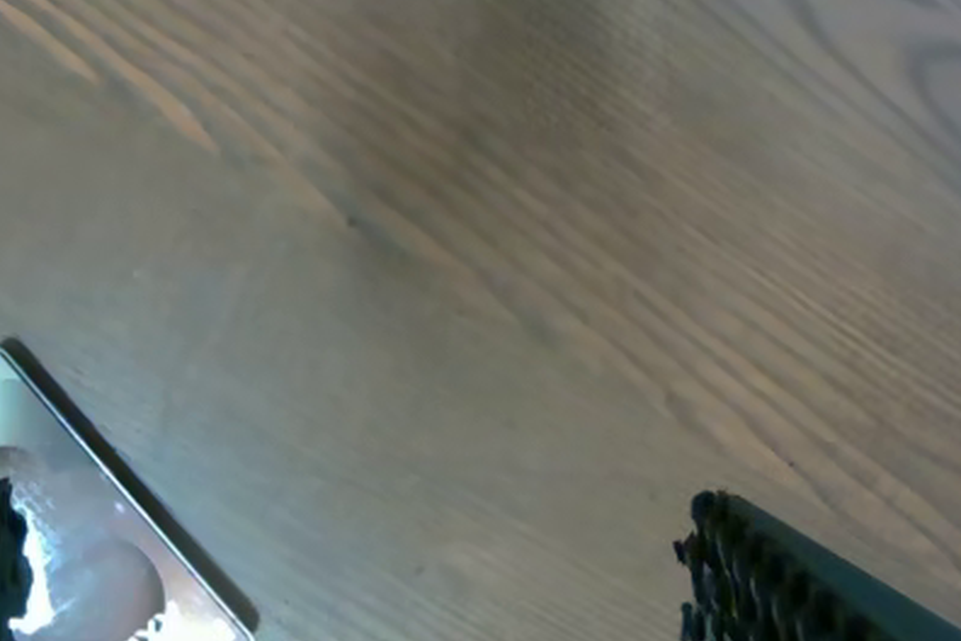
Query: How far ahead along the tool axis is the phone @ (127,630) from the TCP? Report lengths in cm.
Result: 14.9 cm
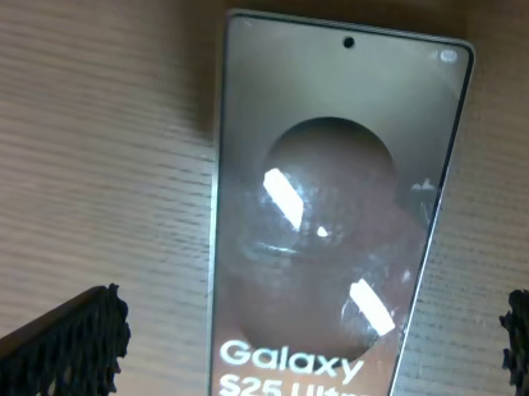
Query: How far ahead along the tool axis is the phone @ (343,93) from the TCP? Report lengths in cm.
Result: 5.6 cm
